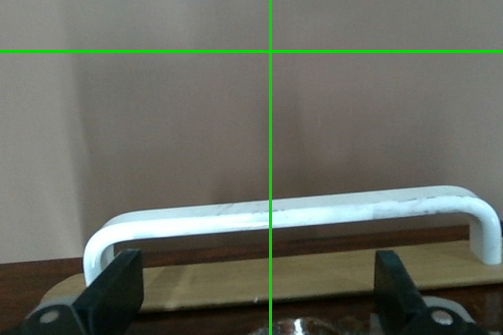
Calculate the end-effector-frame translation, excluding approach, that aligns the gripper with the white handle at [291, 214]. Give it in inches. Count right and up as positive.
(1, 1)
